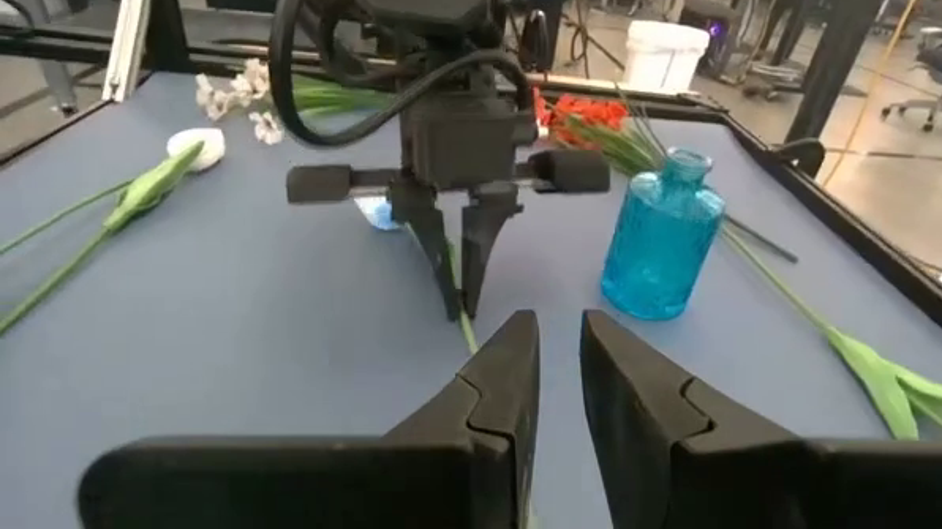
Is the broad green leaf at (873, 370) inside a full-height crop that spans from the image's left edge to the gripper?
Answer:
no
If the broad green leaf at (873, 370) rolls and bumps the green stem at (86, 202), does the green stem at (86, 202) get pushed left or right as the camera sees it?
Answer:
left
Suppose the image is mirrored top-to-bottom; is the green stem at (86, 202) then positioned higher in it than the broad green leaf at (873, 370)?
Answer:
no
